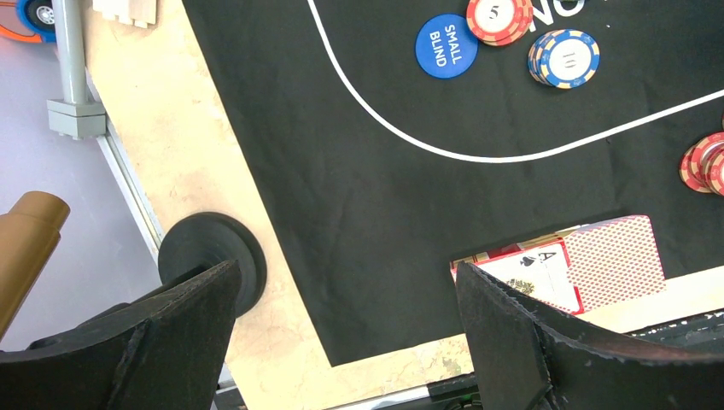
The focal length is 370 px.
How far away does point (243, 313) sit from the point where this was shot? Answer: 35.8 cm
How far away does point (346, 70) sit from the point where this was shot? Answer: 30.9 cm
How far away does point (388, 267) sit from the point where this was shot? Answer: 33.4 cm
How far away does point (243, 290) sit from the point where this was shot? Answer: 34.6 cm
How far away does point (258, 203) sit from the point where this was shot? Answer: 34.4 cm
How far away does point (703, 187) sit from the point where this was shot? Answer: 27.4 cm
